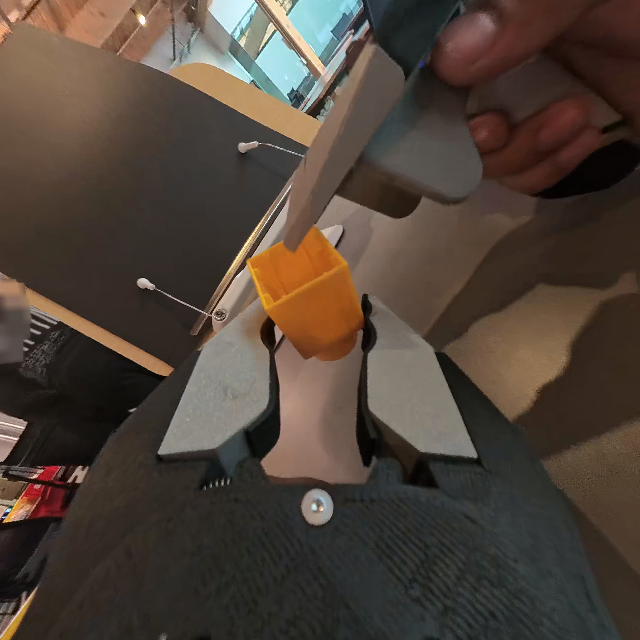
The range from the camera to the spot at (312, 634) is 3.7 cm.
Of the spot at (494, 369) and the spot at (384, 0), the one with the larger depth is the spot at (384, 0).
The spot at (634, 161) appears at a camera distance of 12.0 cm.
The actual distance between the spot at (384, 0) and the spot at (16, 95) is close to 273.5 cm.
